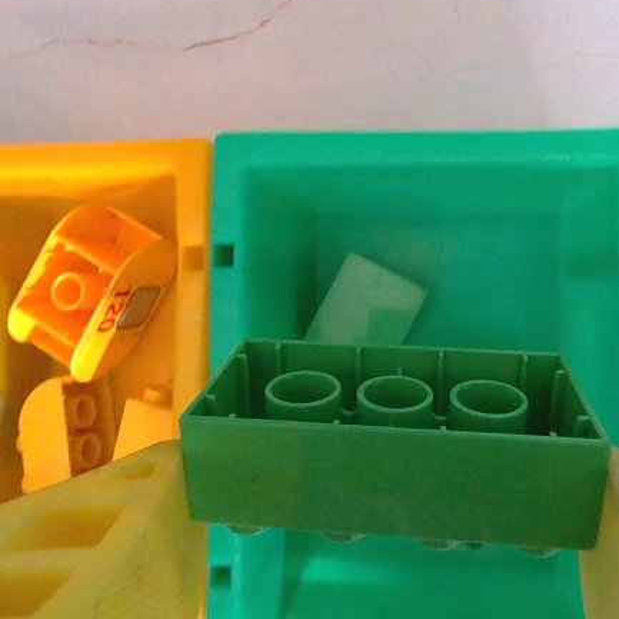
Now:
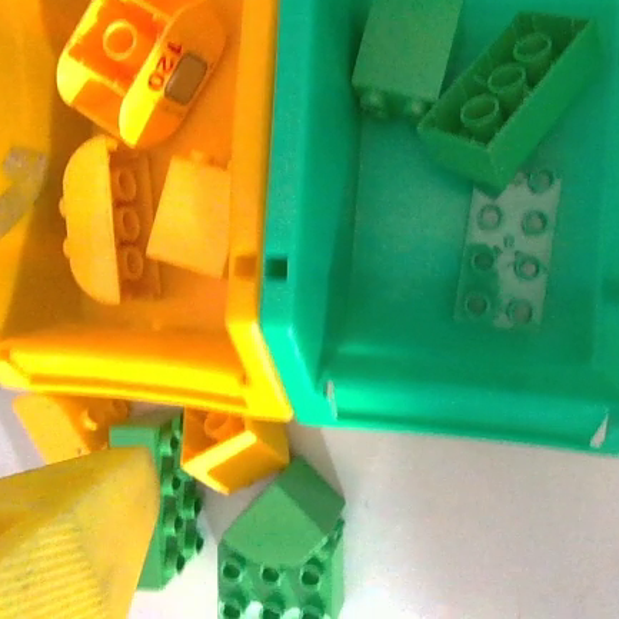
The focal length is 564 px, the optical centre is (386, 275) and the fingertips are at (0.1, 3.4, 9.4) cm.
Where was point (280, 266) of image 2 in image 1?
[224, 573]
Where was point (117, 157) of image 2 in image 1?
[75, 387]
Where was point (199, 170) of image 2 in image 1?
[152, 412]
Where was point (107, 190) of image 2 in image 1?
[63, 428]
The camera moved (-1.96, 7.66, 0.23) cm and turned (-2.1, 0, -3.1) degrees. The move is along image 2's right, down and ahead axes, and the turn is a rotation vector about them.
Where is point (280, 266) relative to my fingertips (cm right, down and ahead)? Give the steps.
Match in image 1: (224, 573)
Lens distortion: small
Corrected for the turn = (224, 573) rotated by (2.1, 0, 3.1) degrees = (212, 538)
Disparity in y = 538 - 266 = 272 px
Pixels from centre = 538 - 275 = 263 px
Depth = (focal length * move down - pixels from centre * move ahead) / disparity = (564 * 7.66 - 263 * 0.23) / 272 = (4320.24 - 60.49) / 272 = 4259.75 / 272 = 15.7 cm
Right of the camera = (x - centre x) * depth / focal length = (280 - 386) * 15.7 / 564 = -3.0 cm
Down from the camera = (y - centre y) * depth / focal length = (266 - 275) * 15.7 / 564 = -0.3 cm
Offset = (right, down, depth) - fingertips = (-3.0, -0.3, 15.7) - (0.1, 3.4, 9.4) = (-3.1, -3.7, 6.3) cm
If I closed now, would that point be between the fingertips? no
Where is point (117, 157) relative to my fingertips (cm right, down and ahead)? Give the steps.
Match in image 1: (75, 387)
Lens distortion: small
Corrected for the turn = (75, 387) rotated by (2.1, 0, 3.1) degrees = (72, 349)
Disparity in y = 349 - 157 = 192 px
Pixels from centre = 349 - 275 = 74 px
Depth = (focal length * move down - pixels from centre * move ahead) / disparity = (564 * 7.66 - 74 * 0.23) / 192 = (4320.24 - 17.02) / 192 = 4303.22 / 192 = 22.4 cm
Right of the camera = (x - centre x) * depth / focal length = (117 - 386) * 22.4 / 564 = -10.7 cm
Down from the camera = (y - centre y) * depth / focal length = (157 - 275) * 22.4 / 564 = -4.7 cm
Offset = (right, down, depth) - fingertips = (-10.7, -4.7, 22.4) - (0.1, 3.4, 9.4) = (-10.8, -8.1, 13.0) cm
If I closed now, would that point be between the fingertips? no
